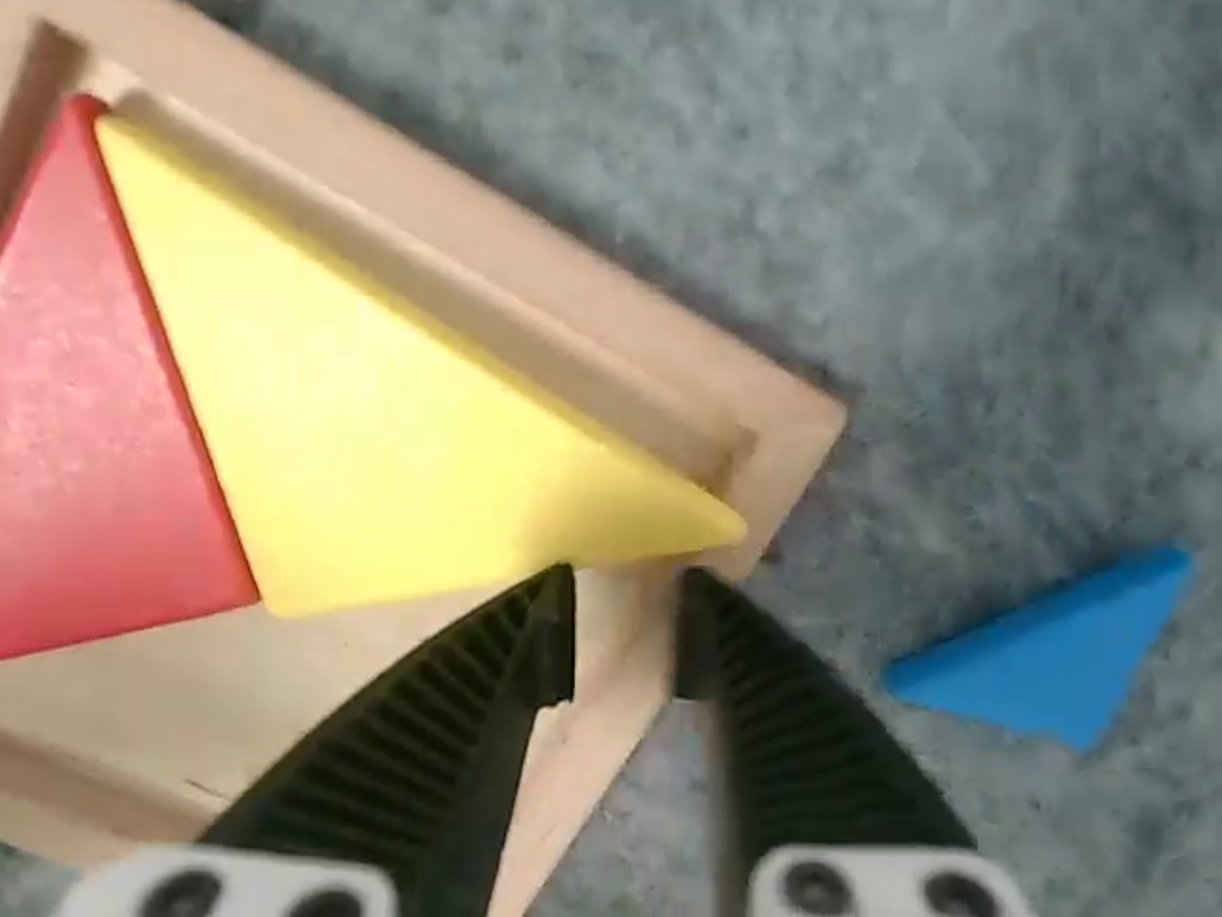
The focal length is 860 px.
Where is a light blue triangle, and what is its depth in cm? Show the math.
Position in the image: (1045, 669)
Endpoints: (1032, 604), (1093, 743)
Span in the image = √((1093 - 1032)² + (743 - 604)²) = 152 px
Real span ≈ 2.5 cm
Distance = focal length × real span / span in the image = 860 × 2.5 / 152 = 14.1 cm
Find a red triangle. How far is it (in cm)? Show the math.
Position in the image: (117, 530)
Endpoints: (31, 175), (129, 629)
Span in the image = √((129 - 31)² + (629 - 175)²) = 464 px
Real span ≈ 6.7 cm
Distance = focal length × real span / span in the image = 860 × 6.7 / 464 = 12.4 cm
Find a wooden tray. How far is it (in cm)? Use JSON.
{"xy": [134, 734], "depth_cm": 14.4}
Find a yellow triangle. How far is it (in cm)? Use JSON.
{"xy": [392, 467], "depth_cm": 12.8}
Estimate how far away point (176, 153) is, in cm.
11.9
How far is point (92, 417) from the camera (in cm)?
12.6
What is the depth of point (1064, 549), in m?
0.135
